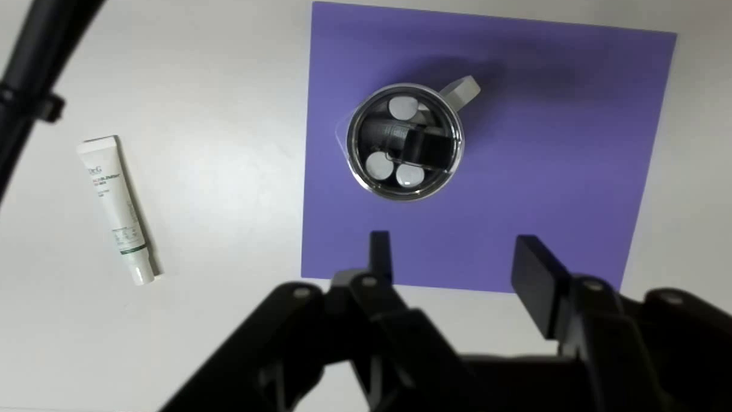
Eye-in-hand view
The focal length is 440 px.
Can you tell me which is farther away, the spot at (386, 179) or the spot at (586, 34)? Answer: spot at (586, 34)
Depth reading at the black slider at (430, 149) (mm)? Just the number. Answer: 329
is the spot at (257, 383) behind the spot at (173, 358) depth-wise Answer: no
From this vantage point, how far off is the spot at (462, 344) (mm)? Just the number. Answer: 471
